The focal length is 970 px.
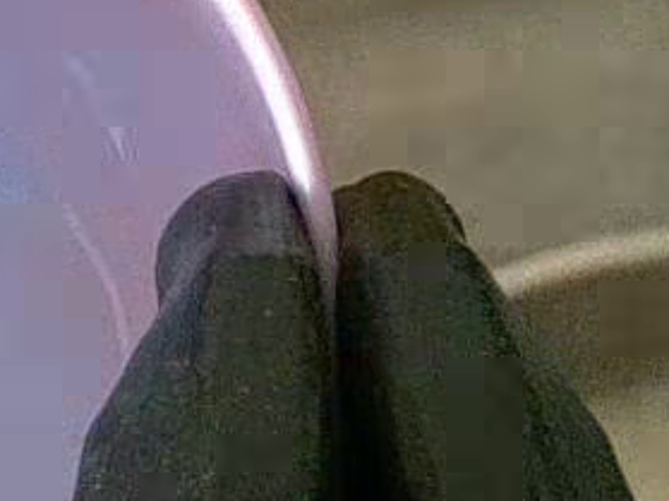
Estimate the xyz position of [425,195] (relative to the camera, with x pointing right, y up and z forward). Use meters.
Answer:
(0.008, 0.005, 0.088)

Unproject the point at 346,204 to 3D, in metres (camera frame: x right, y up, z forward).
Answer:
(0.001, 0.004, 0.088)

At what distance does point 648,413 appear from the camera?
0.153m

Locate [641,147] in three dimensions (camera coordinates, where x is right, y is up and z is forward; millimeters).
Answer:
(62, 22, 205)

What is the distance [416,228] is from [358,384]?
0.050 ft

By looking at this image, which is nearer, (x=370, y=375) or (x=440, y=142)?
(x=370, y=375)

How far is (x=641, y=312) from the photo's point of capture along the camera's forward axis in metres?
0.155

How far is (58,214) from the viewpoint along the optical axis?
128 mm

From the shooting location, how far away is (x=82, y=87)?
119mm

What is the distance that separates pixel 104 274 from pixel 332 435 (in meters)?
0.064

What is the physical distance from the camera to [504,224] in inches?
7.83

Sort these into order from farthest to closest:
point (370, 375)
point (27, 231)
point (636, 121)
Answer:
point (636, 121), point (27, 231), point (370, 375)

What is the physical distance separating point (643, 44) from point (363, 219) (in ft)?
0.529

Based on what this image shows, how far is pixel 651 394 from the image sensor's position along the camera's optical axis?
0.154m

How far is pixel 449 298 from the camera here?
7.3cm

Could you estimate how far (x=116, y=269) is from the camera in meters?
0.125

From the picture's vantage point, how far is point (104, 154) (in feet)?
0.397

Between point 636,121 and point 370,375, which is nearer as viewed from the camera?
point 370,375

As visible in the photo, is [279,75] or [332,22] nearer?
[279,75]

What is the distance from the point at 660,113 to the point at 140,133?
0.132 meters

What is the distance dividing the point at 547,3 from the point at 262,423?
19.6cm

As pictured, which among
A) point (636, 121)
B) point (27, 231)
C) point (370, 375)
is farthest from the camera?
point (636, 121)

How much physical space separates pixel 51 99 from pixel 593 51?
142mm
